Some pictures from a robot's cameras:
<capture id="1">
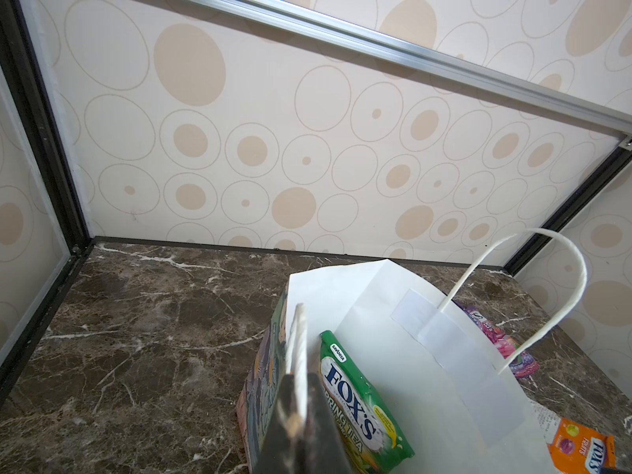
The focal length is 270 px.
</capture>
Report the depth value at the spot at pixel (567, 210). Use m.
0.786 m

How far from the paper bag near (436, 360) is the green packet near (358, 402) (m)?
0.088 m

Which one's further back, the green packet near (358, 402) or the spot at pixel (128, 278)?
the spot at pixel (128, 278)

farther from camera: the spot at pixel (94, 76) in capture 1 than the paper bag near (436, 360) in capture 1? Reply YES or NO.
YES

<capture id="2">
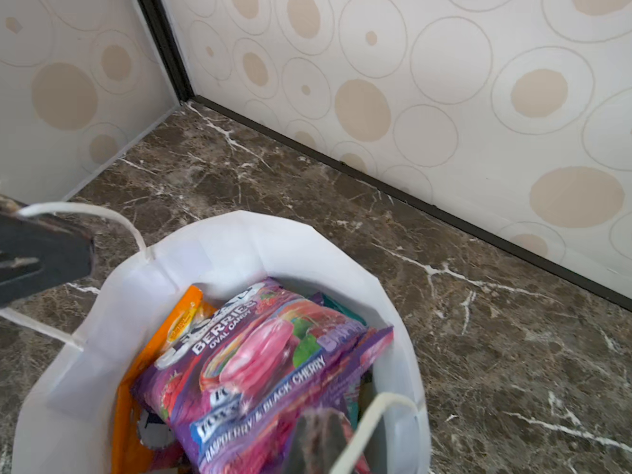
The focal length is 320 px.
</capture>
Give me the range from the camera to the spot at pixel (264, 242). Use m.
0.241 m

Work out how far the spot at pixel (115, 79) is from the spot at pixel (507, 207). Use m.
0.749 m

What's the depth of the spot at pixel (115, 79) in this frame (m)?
0.631 m

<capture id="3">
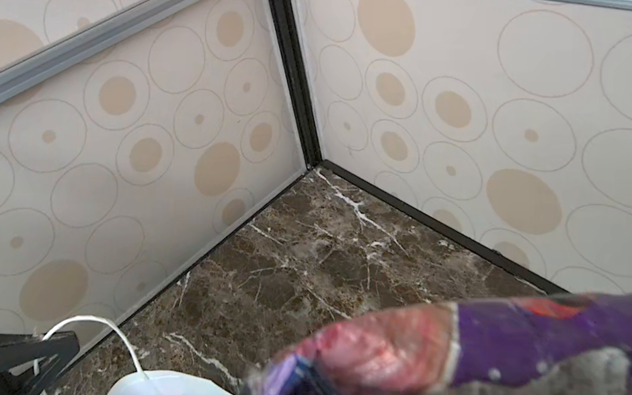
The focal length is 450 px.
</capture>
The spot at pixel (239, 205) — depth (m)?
0.939 m

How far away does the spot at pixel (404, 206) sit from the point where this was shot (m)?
0.865 m

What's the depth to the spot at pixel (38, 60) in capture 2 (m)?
0.518 m

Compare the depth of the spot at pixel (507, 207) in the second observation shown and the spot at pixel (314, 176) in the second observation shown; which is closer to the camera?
the spot at pixel (507, 207) in the second observation shown

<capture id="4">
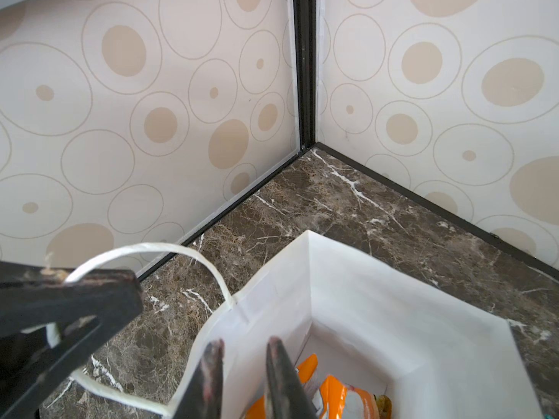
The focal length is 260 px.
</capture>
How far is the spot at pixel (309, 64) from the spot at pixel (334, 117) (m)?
0.124 m

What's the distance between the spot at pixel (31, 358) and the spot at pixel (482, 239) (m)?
0.576 m

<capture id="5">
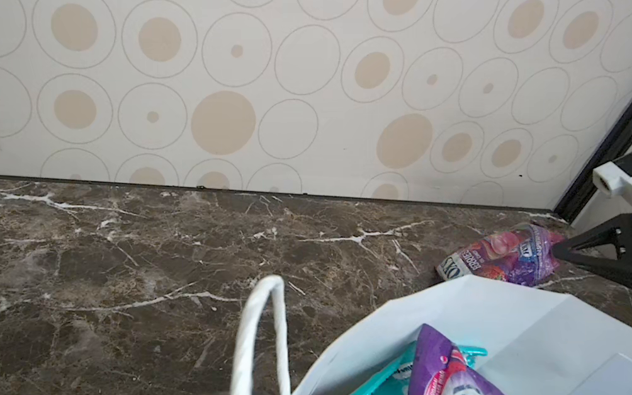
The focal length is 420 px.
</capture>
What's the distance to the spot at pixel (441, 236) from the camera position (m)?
0.771 m

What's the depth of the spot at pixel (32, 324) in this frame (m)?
0.399 m

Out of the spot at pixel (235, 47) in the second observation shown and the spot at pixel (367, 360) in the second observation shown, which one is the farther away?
the spot at pixel (235, 47) in the second observation shown

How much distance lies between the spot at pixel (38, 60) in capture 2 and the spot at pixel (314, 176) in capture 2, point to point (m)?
0.472 m

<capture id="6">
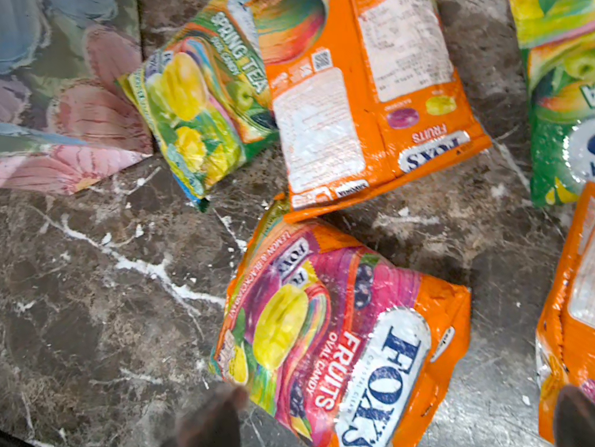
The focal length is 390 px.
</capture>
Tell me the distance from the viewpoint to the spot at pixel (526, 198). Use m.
0.204 m

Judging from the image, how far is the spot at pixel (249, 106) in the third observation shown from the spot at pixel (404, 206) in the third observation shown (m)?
0.339 m

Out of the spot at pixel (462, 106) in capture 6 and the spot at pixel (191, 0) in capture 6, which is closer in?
the spot at pixel (462, 106) in capture 6

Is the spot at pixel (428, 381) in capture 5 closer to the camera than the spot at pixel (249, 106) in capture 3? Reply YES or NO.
YES

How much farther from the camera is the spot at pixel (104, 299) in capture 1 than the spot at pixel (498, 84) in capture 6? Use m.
0.206 m

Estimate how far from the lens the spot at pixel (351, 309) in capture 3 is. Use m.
0.727 m

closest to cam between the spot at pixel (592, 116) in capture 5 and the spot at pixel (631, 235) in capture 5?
the spot at pixel (631, 235) in capture 5

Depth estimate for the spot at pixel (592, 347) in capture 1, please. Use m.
0.731 m

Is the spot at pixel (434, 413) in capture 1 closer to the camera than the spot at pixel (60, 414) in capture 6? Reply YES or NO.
YES

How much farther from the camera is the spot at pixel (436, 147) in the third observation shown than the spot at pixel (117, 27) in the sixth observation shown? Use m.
0.379 m

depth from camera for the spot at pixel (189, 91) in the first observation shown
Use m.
0.421 m

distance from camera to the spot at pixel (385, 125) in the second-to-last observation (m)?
0.764 m

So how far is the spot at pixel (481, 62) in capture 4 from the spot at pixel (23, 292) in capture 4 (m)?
0.506 m

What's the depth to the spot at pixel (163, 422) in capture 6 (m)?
0.352 m

